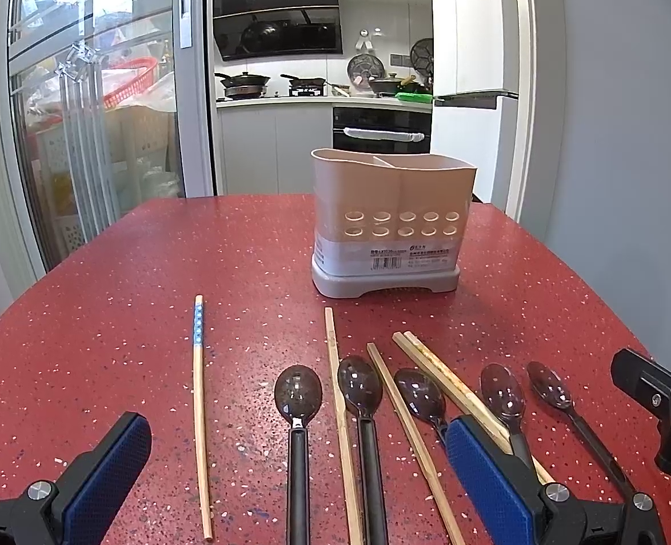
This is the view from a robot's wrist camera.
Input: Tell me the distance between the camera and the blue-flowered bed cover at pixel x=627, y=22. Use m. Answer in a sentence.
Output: This photo doesn't show any blue-flowered bed cover.
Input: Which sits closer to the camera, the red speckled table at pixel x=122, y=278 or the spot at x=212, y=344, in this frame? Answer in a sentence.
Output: Looking at the red speckled table at pixel x=122, y=278 and the spot at x=212, y=344, the camera sits closer to the spot at x=212, y=344.
